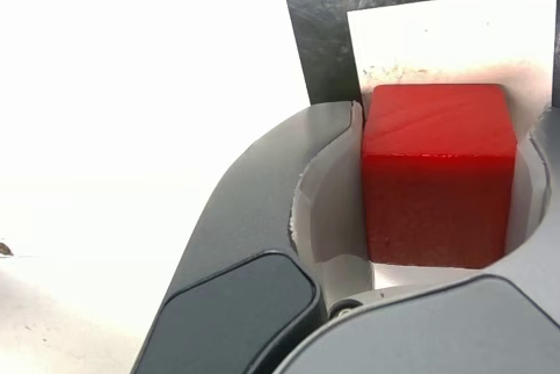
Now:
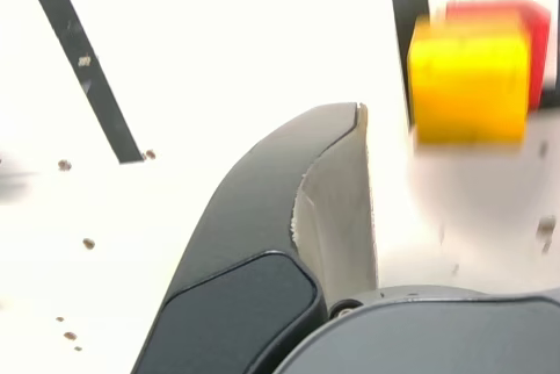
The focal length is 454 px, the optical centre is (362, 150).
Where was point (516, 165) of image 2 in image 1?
hidden
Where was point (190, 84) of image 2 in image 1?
[36, 168]
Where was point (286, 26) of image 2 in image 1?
[154, 98]
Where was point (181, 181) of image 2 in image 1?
[49, 281]
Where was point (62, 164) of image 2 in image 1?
out of view
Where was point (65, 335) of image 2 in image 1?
out of view
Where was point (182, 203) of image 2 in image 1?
[56, 305]
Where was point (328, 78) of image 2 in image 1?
[223, 168]
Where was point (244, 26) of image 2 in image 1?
[94, 96]
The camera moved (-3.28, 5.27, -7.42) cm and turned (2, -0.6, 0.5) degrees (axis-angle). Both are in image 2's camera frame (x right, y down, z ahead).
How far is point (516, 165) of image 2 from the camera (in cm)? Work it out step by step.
Match in image 1: hidden, so can't triangulate
Estimated depth ≈ 26.0 cm
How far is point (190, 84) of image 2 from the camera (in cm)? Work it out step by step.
Match in image 1: (36, 168)
Lens distortion: small
Corrected for the turn = (36, 168) rotated by (-2, 0.6, -0.5) degrees = (43, 187)
Parallax in x = 43 - 190 = -147 px
Pixels from centre = 43 - 362 = -319 px
Depth = (focal length · move right - pixels from centre · move ahead) / parallax = (454 · (-3.28) - (-319) · (-7.42)) / (-147) = (-1489.12 - 2366.98) / (-147) = -3856.1 / (-147) = 26.2 cm
